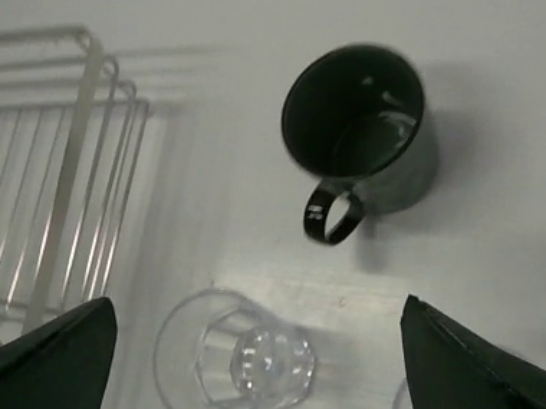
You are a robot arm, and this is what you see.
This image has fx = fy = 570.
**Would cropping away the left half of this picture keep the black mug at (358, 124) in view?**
yes

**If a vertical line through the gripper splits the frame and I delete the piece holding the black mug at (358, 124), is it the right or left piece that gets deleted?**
right

